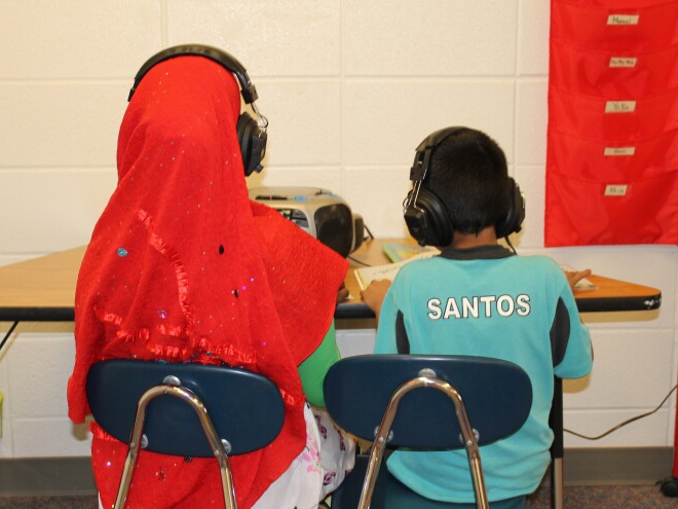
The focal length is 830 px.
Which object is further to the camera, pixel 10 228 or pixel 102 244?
pixel 10 228

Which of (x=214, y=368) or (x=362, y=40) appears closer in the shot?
(x=214, y=368)

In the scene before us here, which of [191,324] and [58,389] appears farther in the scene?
[58,389]

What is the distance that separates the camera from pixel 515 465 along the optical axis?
1.42 m

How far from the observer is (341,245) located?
1.88 metres

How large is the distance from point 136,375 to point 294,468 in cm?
33

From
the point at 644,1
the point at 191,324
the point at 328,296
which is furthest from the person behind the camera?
the point at 644,1

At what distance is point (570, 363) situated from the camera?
1458 millimetres

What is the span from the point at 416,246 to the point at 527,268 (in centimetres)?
71

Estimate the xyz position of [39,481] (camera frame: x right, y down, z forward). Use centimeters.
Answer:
(-89, 68, 247)

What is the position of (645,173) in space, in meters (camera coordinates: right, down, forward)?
(0.85, -0.23, 2.32)

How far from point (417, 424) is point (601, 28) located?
1.43 meters

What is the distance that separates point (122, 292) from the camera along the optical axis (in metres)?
1.21

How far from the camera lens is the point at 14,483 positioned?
2463 millimetres

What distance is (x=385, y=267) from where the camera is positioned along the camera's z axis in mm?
1703

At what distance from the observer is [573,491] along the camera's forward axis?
2.47 m

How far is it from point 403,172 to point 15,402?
1.31 m

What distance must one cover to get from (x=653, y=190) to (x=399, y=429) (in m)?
1.39

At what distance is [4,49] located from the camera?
7.42 ft

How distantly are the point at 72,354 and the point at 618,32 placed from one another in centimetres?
178

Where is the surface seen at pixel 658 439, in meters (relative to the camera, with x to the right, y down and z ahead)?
(0.98, 0.56, 2.55)

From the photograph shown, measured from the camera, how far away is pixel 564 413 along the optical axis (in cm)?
252

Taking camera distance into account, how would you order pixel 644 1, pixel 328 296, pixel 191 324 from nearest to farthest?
pixel 191 324 < pixel 328 296 < pixel 644 1
